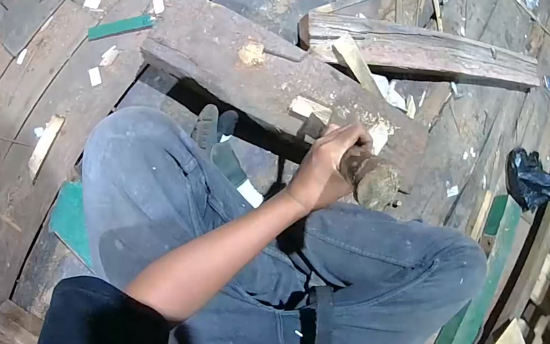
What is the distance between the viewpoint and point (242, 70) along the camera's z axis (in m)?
0.529

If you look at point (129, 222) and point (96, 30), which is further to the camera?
point (96, 30)

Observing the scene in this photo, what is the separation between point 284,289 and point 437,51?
0.640 meters

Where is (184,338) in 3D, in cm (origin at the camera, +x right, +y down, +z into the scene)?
(-11.4, 20.0, 35.8)

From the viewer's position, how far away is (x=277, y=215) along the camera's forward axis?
1.263 feet

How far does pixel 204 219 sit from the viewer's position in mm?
395

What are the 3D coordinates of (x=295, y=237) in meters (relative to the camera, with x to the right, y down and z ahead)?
(0.032, 0.105, 0.526)

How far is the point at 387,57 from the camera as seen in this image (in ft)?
2.140

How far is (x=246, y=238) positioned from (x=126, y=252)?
140 mm

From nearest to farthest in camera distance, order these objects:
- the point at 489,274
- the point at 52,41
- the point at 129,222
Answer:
the point at 129,222, the point at 52,41, the point at 489,274

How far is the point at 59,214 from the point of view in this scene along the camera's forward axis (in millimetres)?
472

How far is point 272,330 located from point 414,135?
0.467 metres

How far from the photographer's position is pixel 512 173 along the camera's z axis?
87.5 cm

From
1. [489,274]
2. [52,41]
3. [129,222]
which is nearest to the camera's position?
[129,222]

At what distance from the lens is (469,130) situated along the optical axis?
2.677ft

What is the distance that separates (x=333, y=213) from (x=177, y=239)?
29.0 centimetres

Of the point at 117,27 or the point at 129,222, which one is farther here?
the point at 117,27

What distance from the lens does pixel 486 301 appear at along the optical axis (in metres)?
0.803

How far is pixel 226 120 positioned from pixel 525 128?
105.6 cm

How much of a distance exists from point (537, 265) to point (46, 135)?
1.374 meters

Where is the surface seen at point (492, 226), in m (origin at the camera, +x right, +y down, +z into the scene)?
(0.635, 0.161, 0.822)

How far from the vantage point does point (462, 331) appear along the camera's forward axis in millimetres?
756

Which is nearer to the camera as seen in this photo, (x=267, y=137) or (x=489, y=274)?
(x=267, y=137)
